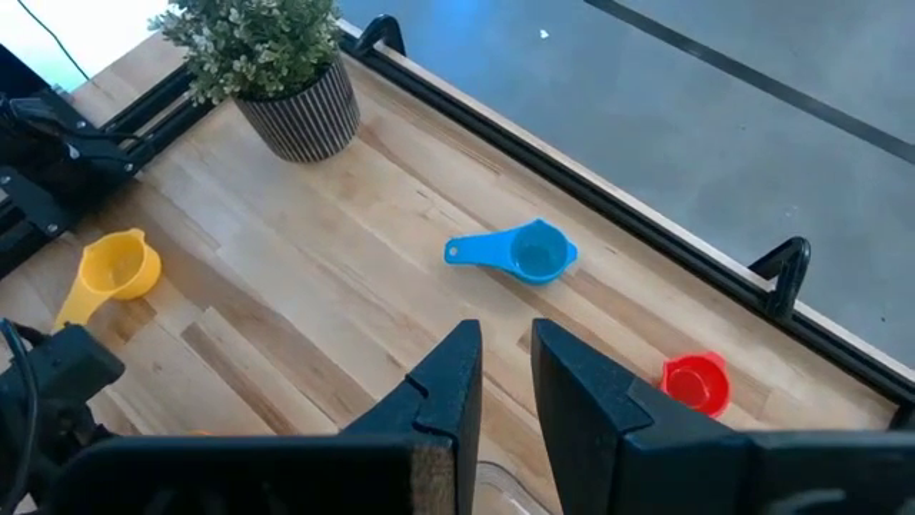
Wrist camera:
Q1. distance gripper fingertips→the light blue cup at (529,251) in centimeters? Round it.
A1. 40 centimetres.

